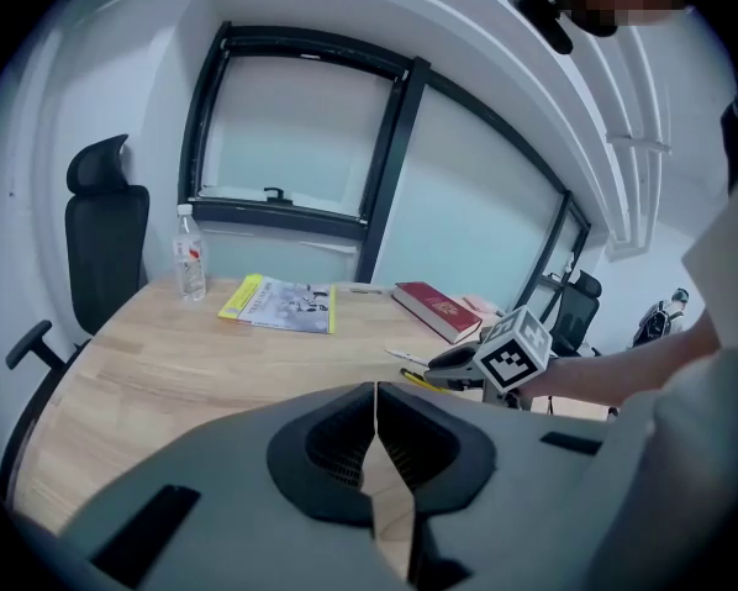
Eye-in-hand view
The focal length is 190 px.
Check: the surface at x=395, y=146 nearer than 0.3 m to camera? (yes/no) no
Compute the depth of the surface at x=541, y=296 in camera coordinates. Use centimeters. 180.5
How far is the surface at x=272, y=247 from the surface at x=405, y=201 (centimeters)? 74.9
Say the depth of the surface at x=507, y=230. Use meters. 1.201
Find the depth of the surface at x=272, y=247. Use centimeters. 87.7
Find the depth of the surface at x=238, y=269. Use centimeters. 88.2
